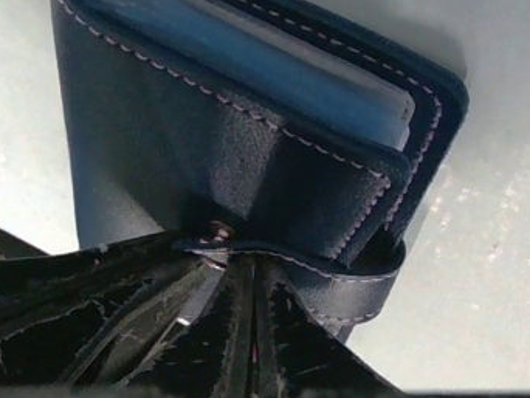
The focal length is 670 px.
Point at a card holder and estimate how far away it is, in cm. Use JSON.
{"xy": [261, 123], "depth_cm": 11.5}
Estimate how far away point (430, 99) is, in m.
0.106
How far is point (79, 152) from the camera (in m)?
0.151
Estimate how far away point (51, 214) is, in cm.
22.4
